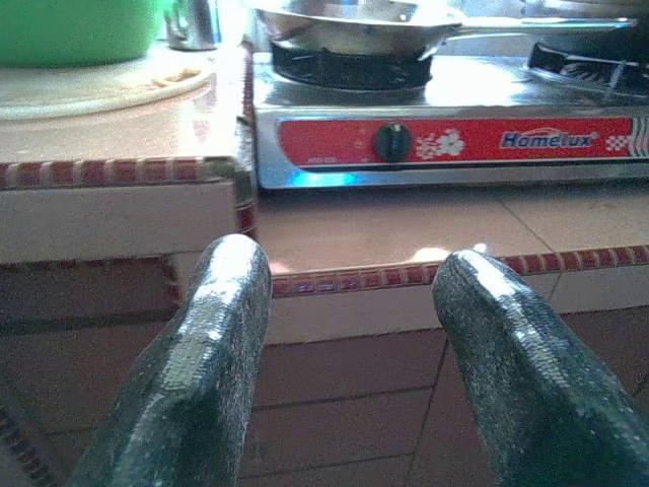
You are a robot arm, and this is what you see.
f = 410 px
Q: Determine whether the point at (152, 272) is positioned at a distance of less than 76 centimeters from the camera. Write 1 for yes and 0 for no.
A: 1
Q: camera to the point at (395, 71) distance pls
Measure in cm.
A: 47.9 centimeters
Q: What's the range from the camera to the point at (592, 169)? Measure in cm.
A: 47.0 centimeters
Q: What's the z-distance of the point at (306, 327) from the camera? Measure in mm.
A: 368 millimeters
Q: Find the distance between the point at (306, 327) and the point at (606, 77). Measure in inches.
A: 20.3 inches
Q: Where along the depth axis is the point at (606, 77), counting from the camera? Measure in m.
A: 0.541 meters
